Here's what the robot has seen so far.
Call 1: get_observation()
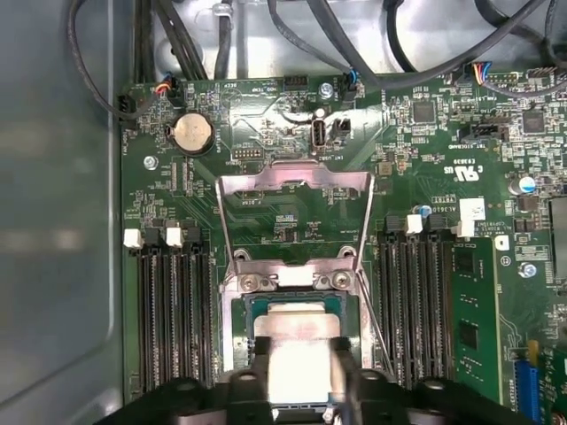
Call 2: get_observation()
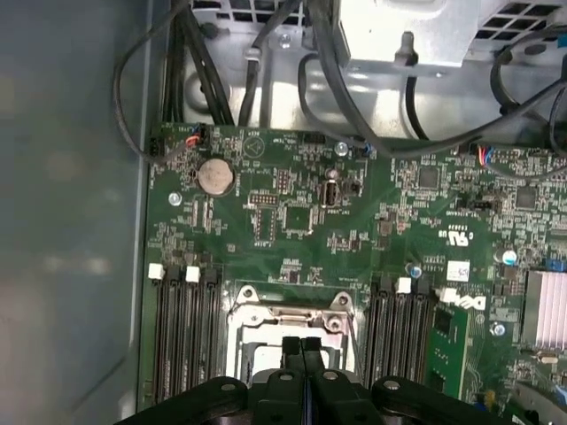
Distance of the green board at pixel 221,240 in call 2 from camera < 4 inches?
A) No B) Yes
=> A
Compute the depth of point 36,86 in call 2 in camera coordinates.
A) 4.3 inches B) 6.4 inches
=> A
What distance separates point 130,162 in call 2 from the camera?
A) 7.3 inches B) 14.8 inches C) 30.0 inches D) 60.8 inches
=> A
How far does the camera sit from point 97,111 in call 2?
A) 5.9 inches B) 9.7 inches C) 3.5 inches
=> A
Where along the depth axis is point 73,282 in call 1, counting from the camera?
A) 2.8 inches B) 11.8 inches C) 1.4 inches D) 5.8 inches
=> D
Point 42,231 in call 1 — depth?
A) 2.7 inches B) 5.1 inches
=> B
